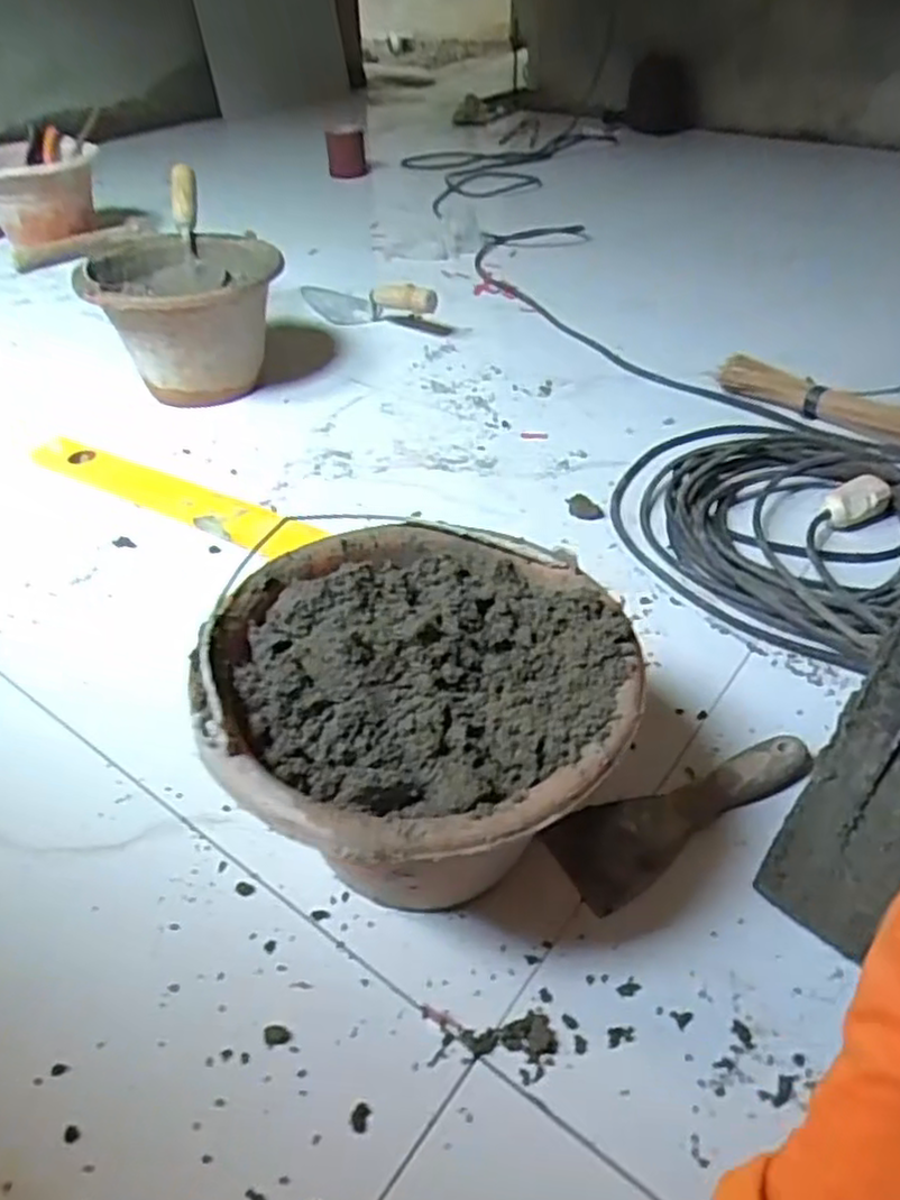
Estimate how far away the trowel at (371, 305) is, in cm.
127.9
